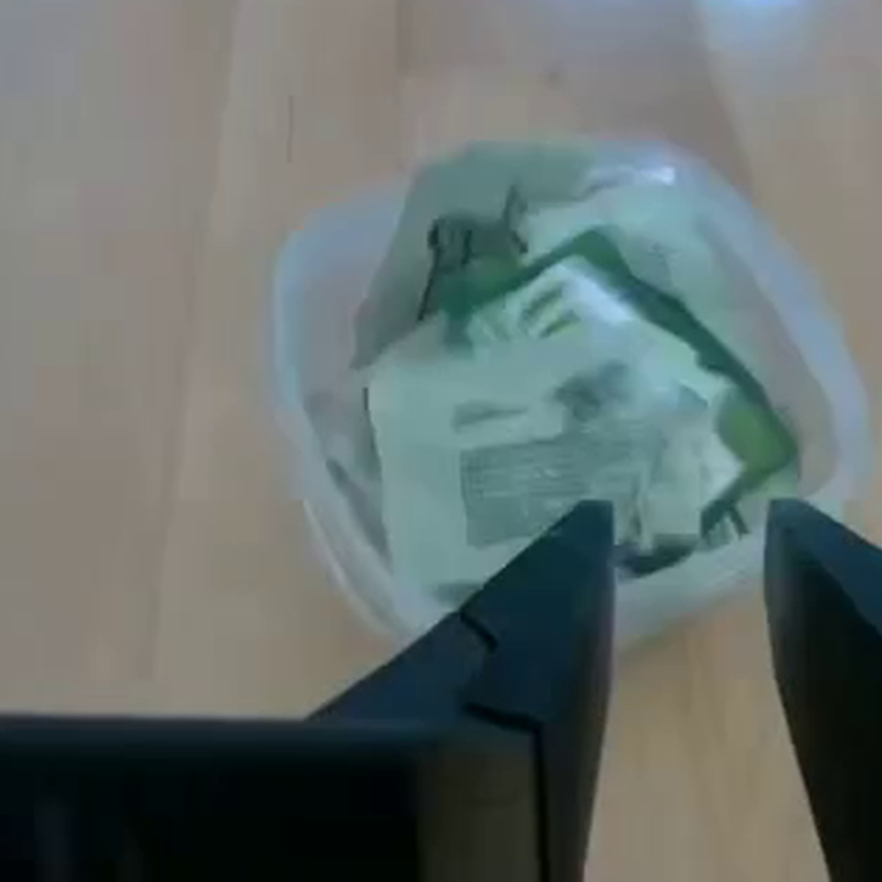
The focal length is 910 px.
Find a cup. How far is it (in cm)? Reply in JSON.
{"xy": [327, 478], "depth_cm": 13.7}
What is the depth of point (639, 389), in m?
0.143
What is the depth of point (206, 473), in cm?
18.4
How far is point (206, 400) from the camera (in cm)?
19.4
